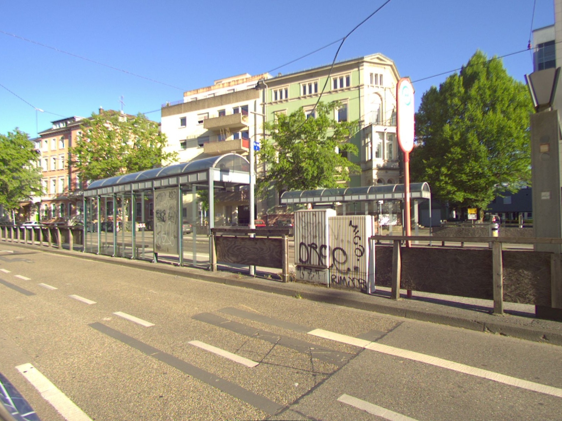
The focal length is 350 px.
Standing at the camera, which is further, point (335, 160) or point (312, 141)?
point (312, 141)

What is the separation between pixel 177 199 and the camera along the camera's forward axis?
980 cm

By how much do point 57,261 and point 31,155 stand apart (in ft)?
173

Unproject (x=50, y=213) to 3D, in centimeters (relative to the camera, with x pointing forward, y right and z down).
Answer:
(5641, -3738, 40)

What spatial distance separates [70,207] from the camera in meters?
54.5

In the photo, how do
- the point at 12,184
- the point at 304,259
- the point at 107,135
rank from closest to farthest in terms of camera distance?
the point at 304,259, the point at 107,135, the point at 12,184

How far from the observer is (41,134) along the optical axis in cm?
5736

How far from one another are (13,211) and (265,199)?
2198 inches

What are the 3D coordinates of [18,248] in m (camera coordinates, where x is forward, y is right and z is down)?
(18.14, -13.68, 1.94)

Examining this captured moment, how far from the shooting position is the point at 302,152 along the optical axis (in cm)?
2809

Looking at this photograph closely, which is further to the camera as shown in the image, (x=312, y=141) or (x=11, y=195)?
(x=11, y=195)

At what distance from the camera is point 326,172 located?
28.0 m

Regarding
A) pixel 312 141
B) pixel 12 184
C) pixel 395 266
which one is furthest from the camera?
pixel 12 184

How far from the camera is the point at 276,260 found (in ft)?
23.9

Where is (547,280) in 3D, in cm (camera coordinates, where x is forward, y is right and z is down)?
(446, 336, 86)

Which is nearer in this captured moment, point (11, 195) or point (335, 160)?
point (335, 160)

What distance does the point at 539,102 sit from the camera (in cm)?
471

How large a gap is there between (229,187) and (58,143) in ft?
188

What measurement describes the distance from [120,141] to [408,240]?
1741 inches

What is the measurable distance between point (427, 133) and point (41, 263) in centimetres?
2875

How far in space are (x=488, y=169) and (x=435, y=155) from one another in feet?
14.1

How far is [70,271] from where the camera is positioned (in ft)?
32.7

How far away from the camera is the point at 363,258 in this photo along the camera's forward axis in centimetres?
609
